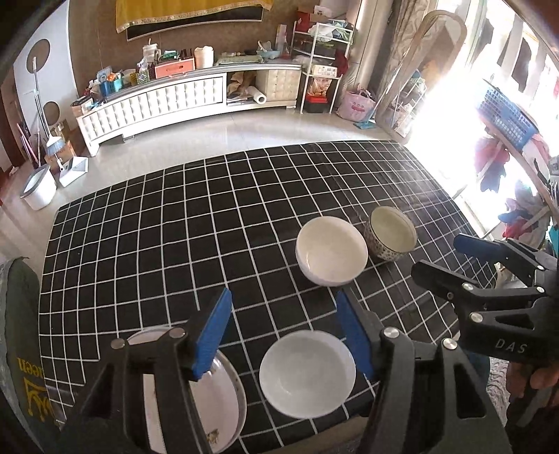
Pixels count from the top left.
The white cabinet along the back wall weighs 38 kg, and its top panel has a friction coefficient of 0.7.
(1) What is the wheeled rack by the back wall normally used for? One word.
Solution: Storage
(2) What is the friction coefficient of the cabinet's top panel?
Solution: The cabinet's top panel has a friction coefficient of 0.7.
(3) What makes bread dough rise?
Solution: Gas produced by yeast
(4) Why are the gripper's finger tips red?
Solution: The finger tips aren't red; they are blue.
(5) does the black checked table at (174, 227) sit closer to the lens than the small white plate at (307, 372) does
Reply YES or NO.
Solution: NO.
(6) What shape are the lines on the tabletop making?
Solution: The lines make a grid of squares.
